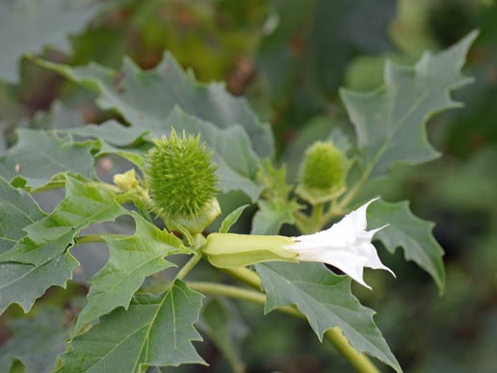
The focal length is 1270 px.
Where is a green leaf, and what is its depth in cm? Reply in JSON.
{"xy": [166, 96], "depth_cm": 65.0}
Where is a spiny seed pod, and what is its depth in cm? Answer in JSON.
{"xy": [183, 181], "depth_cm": 52.4}
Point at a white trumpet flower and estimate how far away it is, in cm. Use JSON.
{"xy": [343, 246], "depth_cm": 48.5}
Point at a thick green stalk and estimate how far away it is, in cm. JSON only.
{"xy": [354, 362], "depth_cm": 58.8}
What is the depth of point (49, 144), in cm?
56.6
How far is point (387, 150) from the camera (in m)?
0.646
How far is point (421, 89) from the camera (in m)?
0.647
